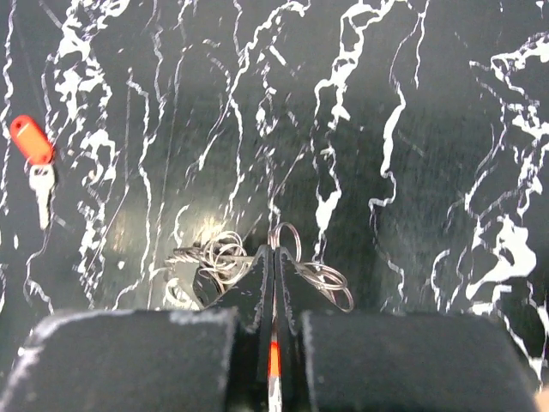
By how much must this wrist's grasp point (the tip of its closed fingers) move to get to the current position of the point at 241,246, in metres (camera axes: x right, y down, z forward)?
(-0.025, 0.007, 0.095)

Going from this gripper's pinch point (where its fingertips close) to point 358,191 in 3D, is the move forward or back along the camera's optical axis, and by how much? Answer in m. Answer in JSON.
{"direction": "forward", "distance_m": 0.086}

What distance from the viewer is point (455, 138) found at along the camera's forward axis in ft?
0.73

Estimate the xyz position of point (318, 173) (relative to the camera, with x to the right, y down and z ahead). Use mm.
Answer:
(29, -26, 240)

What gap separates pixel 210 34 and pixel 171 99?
0.06 metres

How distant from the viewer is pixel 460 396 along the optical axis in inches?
1.16

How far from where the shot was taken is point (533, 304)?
21.8 centimetres

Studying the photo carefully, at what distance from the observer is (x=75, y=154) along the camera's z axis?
0.27 m

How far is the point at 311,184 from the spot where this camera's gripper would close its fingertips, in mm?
103

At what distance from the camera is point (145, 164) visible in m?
0.26

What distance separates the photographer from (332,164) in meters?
0.24

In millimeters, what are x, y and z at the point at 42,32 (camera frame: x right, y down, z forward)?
(-196, -148, 277)

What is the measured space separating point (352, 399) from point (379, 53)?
242 mm

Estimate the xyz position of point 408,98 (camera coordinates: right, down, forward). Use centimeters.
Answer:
(8.9, -7.6, 22.8)

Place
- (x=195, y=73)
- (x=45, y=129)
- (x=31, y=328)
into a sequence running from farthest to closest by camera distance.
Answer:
(x=45, y=129) > (x=195, y=73) > (x=31, y=328)

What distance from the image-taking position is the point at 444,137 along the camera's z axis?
0.23 metres

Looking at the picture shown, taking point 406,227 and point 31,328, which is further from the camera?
point 406,227

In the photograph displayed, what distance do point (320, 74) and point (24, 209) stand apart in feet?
0.88

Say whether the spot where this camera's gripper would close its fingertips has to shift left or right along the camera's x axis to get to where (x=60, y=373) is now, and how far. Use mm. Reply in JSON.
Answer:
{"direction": "left", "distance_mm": 18}

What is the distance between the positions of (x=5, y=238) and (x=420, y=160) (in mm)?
344

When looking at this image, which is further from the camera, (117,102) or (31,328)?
(117,102)

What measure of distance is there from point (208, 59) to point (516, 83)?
213 millimetres

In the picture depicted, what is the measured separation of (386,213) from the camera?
0.764 feet

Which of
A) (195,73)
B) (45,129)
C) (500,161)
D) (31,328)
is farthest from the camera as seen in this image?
(45,129)

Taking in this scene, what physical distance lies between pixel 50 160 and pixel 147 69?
4.39 inches

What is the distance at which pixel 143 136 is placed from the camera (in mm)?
263
